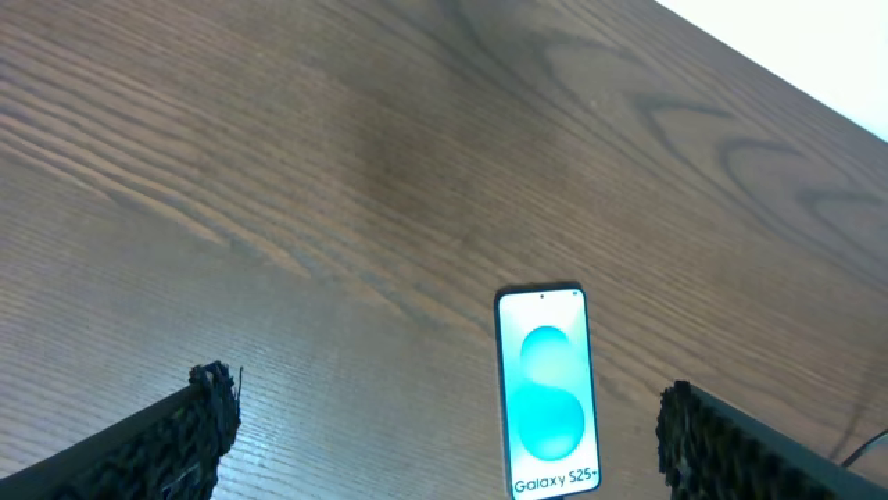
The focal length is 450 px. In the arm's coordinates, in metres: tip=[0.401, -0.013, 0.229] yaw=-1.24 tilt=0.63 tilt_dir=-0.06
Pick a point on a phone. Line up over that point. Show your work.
Phone: at (544, 346)
Where the gripper would land: (356, 336)
Offset right in the picture: about 0.143 m
Offset up in the picture: about -0.008 m
Picture right, in the arm's axes = (cos(yaw), sin(yaw)) = (cos(-1.24), sin(-1.24)) = (0.325, -0.946)
Picture up, in the arm's axes = (-sin(yaw), cos(yaw)) = (0.946, 0.325)
Move = offset right * picture right + offset up * picture up = 0.143 * (0.325, -0.946) + (-0.008) * (0.946, 0.325) = (0.039, -0.138) m
Goal = tip + move = (0.401, -0.013) + (0.039, -0.138) = (0.440, -0.151) m
Distance to move = sqrt(0.039^2 + (-0.138)^2) = 0.143 m
Lined up before the move (within 0.02 m)? 0.143 >= 0.02, so no
